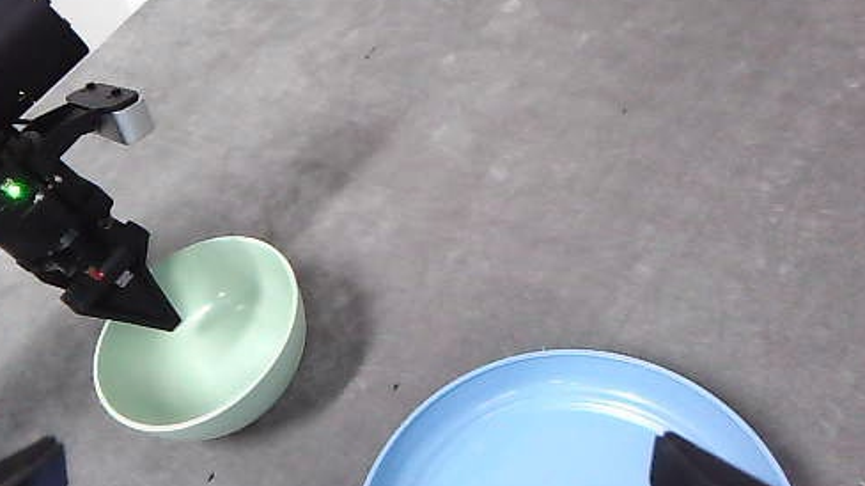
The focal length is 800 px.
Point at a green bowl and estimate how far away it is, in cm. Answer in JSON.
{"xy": [195, 382], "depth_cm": 52.1}
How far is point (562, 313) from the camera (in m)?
0.457
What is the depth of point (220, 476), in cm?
47.0
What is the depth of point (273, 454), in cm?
46.5
